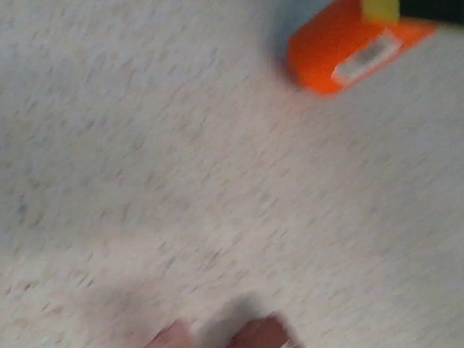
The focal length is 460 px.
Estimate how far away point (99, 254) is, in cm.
24.4
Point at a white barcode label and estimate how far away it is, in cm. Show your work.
Pixel: (388, 45)
Opposite edges: (337, 81), (397, 38)
Size in pixels = √((397 − 337)² + (81 − 38)²) = 74 px
True size ≈ 4.5 cm
Depth = focal length × true size ÷ size in pixels = 460 × 4.5 ÷ 74 = 28.0 cm
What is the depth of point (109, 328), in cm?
23.8
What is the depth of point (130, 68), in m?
0.281
